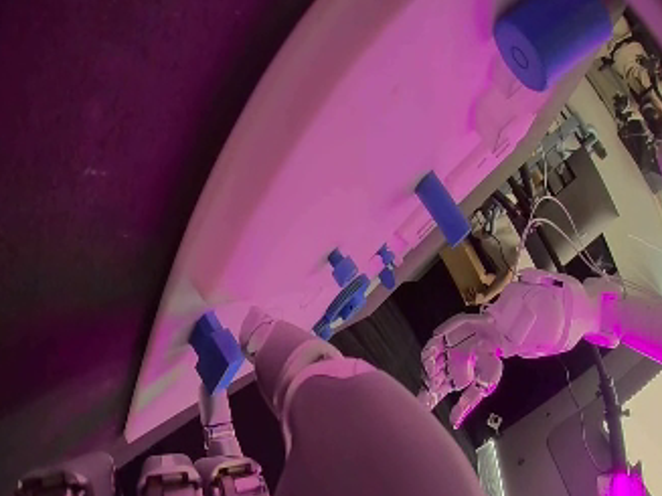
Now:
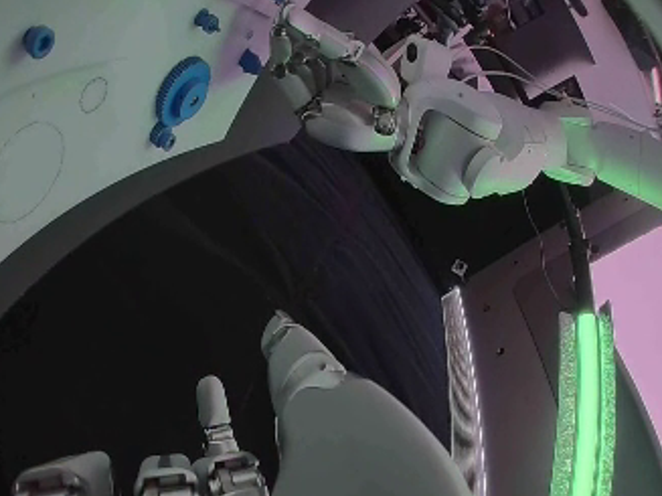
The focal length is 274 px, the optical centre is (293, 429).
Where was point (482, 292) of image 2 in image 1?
[516, 445]
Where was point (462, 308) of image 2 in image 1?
[497, 460]
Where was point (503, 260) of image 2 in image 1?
[536, 412]
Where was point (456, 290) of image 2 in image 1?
[491, 442]
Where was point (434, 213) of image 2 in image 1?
hidden
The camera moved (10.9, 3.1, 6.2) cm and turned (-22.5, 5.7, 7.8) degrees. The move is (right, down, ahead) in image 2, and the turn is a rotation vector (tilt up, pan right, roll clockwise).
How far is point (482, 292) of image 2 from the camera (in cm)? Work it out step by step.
Same point in image 1: (516, 445)
Lens distortion: too large to triangulate
Estimated depth: about 226.1 cm
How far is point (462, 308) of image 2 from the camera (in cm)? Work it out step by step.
Same point in image 1: (497, 460)
Lens distortion: too large to triangulate
Estimated depth: about 239.6 cm
